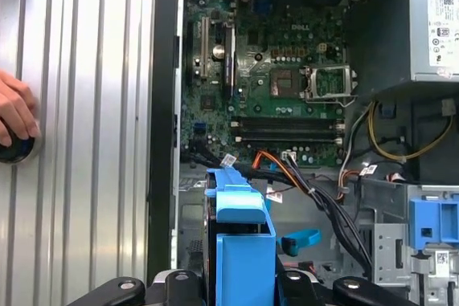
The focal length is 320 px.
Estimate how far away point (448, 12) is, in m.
0.324
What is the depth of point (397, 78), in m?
0.342
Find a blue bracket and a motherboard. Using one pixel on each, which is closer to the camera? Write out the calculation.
Blue bracket: at (246, 255), depth: about 10.8 cm
Motherboard: at (267, 75), depth: about 46.0 cm
Comparison: 10.8 < 46.0
Answer: blue bracket
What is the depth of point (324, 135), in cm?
44.6
